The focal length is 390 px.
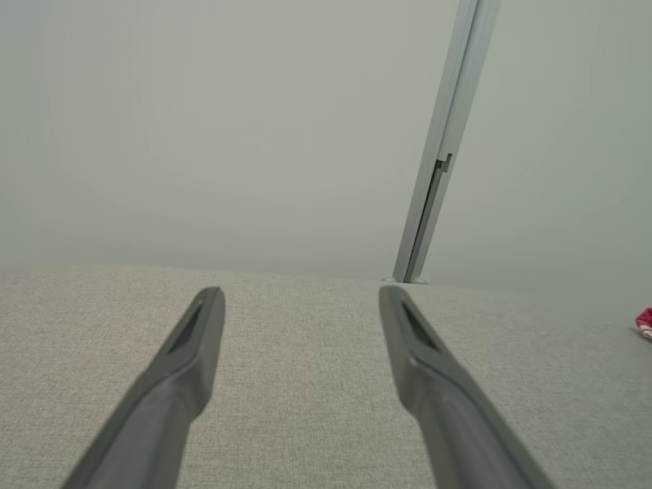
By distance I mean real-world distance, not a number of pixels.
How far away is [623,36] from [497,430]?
92.8 centimetres

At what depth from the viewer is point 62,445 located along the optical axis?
0.726ft

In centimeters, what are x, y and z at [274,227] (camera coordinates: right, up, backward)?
(-9.9, 3.2, -76.1)

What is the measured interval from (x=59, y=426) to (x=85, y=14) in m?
0.619

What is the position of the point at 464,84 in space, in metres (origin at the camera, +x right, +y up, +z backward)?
(0.248, 0.285, -0.725)

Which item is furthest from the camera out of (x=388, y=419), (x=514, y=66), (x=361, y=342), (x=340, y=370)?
(x=514, y=66)

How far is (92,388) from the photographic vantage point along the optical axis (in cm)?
26.6

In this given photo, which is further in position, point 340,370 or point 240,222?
point 240,222

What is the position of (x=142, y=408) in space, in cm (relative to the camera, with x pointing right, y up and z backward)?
(-3.3, -3.0, -6.7)

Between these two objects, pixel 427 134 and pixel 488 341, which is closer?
pixel 488 341

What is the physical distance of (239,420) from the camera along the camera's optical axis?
257 millimetres

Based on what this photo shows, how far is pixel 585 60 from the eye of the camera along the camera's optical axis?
734mm

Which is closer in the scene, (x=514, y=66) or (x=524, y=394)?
(x=524, y=394)

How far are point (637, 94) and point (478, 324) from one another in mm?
663

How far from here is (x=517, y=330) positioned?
16.75 inches

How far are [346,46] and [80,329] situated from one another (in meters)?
0.583

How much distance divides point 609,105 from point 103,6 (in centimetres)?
90.2

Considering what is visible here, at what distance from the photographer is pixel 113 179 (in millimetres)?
684

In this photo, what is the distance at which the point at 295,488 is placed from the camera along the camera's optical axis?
218 mm

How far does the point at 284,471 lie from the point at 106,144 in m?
0.638

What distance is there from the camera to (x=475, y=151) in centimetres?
77.2

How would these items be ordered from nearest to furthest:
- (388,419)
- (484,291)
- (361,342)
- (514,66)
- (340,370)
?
(388,419)
(340,370)
(361,342)
(484,291)
(514,66)

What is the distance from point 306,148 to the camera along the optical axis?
2.355ft
